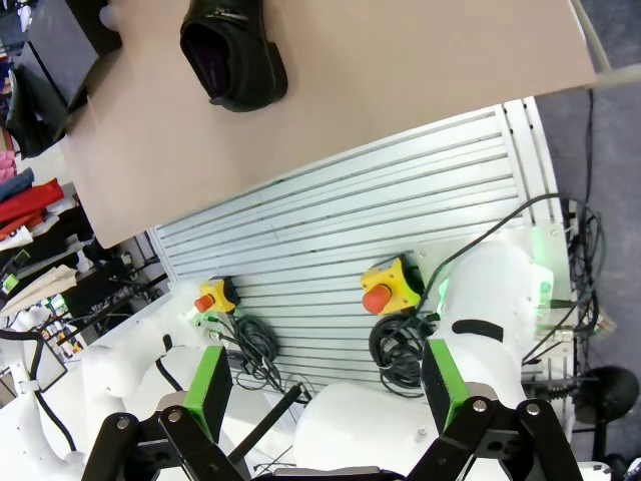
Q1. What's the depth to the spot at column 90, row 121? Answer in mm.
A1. Roughly 726 mm.

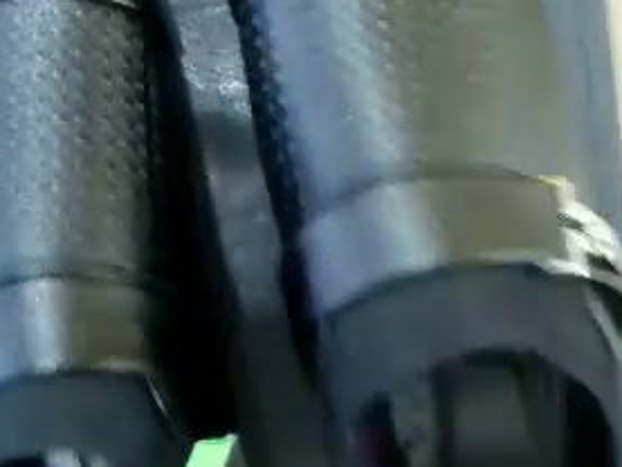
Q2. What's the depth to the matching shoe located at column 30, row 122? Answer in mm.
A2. Roughly 180 mm.

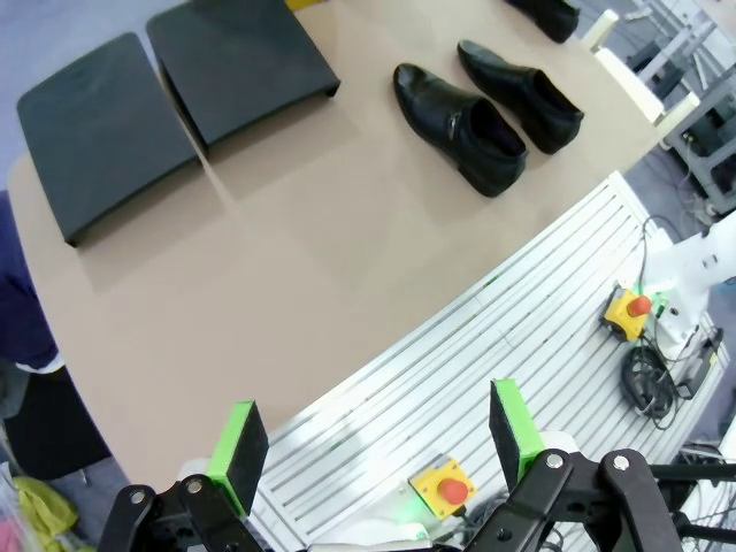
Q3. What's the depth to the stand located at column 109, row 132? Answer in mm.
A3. Roughly 456 mm.

